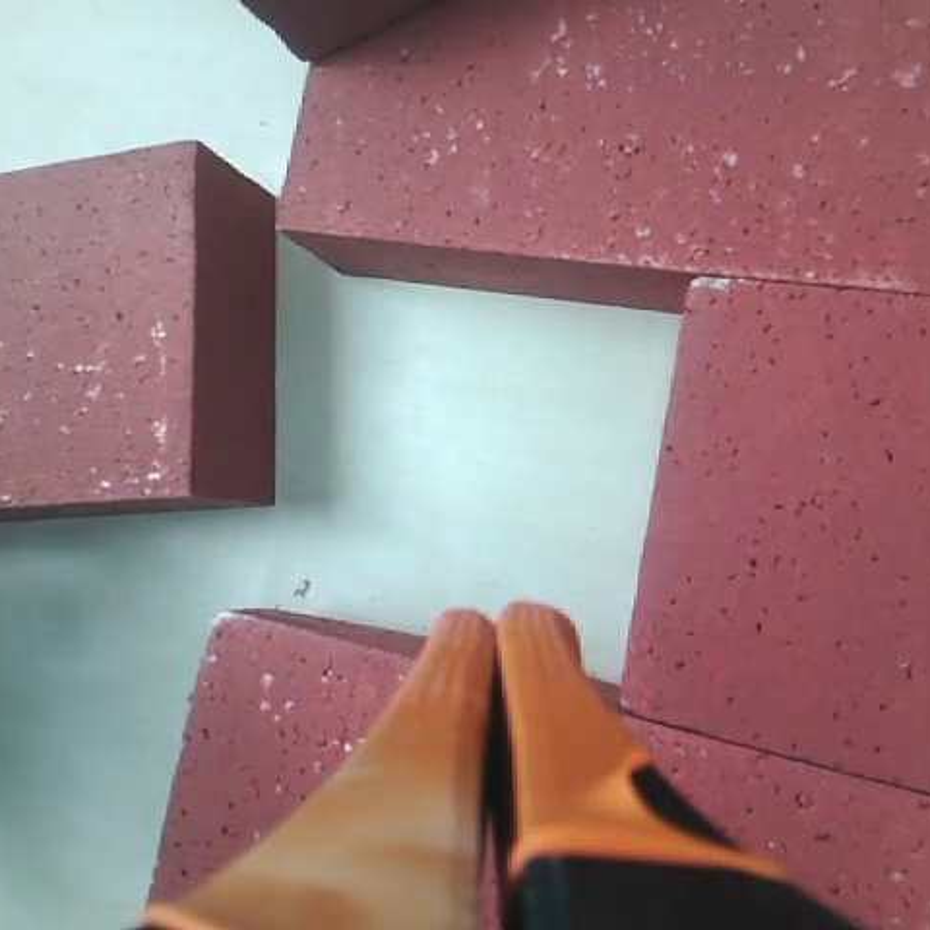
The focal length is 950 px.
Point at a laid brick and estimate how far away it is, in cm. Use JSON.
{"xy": [896, 545], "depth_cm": 23.4}
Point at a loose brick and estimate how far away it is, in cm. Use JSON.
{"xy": [64, 330], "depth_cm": 31.9}
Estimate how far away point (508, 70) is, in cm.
28.7
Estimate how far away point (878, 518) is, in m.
0.236
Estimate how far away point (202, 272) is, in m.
0.309
